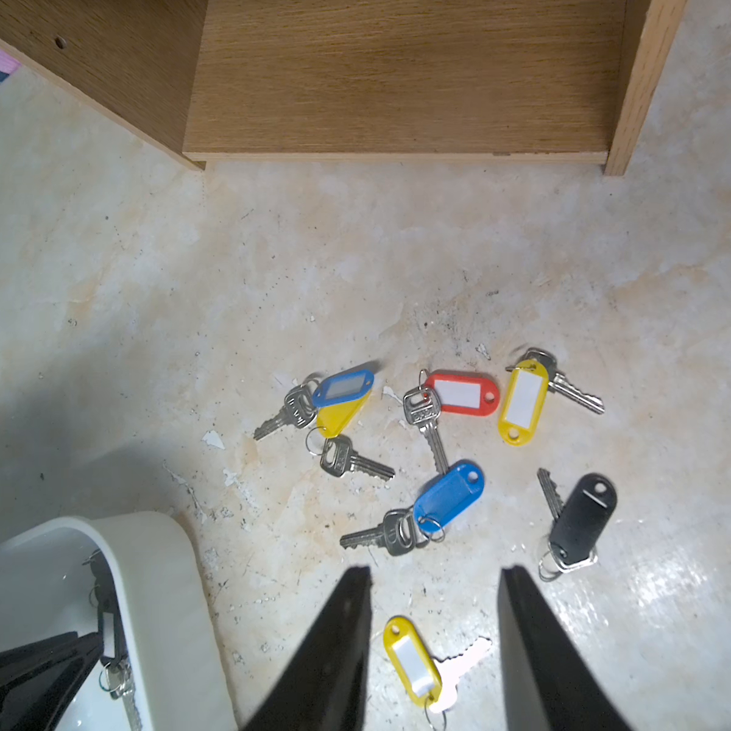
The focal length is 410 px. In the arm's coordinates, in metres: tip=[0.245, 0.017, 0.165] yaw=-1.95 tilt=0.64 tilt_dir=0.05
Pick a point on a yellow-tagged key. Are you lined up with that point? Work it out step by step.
Yellow-tagged key: at (528, 376)
Where the gripper would land, going straight down: (497, 481)
Offset right in the picture ≈ 0.020 m
Offset up in the picture ≈ 0.058 m
Picture right, in the arm's axes = (cos(yaw), sin(yaw)) = (cos(-1.95), sin(-1.95)) = (-0.370, -0.929)
Picture up, in the arm's axes = (-sin(yaw), cos(yaw)) = (0.929, -0.370)
Move = offset right × picture right + offset up × picture up = 0.020 × (-0.370, -0.929) + 0.058 × (0.929, -0.370) = (0.046, -0.040) m
New position = tip + move = (0.245, 0.017) + (0.046, -0.040) = (0.291, -0.023) m
Distance to move = √(0.046² + (-0.040)²) = 0.061 m
Lined up (within 0.02 m)? 0.061 ≥ 0.02, so no
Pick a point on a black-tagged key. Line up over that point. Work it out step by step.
Black-tagged key: at (589, 506)
Where the gripper would land, going straight down: (497, 481)
Offset right in the picture ≈ 0.052 m
Offset up in the picture ≈ -0.011 m
Picture right, in the arm's axes = (cos(yaw), sin(yaw)) = (cos(-1.95), sin(-1.95)) = (-0.370, -0.929)
Picture up, in the arm's axes = (-sin(yaw), cos(yaw)) = (0.929, -0.370)
Move = offset right × picture right + offset up × picture up = 0.052 × (-0.370, -0.929) + (-0.011) × (0.929, -0.370) = (-0.029, -0.044) m
New position = tip + move = (0.245, 0.017) + (-0.029, -0.044) = (0.216, -0.027) m
Distance to move = √((-0.029)² + (-0.044)²) = 0.053 m
Lined up to begin with (within 0.02 m)? 0.053 ≥ 0.02, so no
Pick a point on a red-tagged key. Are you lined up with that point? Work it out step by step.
Red-tagged key: at (467, 391)
Where the gripper would land, going straight down: (497, 481)
Offset right in the picture ≈ -0.016 m
Offset up in the picture ≈ 0.049 m
Picture right, in the arm's axes = (cos(yaw), sin(yaw)) = (cos(-1.95), sin(-1.95)) = (-0.370, -0.929)
Picture up, in the arm's axes = (-sin(yaw), cos(yaw)) = (0.929, -0.370)
Move = offset right × picture right + offset up × picture up = -0.016 × (-0.370, -0.929) + 0.049 × (0.929, -0.370) = (0.051, -0.003) m
New position = tip + move = (0.245, 0.017) + (0.051, -0.003) = (0.296, 0.014) m
Distance to move = √(0.051² + (-0.003)²) = 0.051 m
Lined up (within 0.02 m)? 0.051 ≥ 0.02, so no
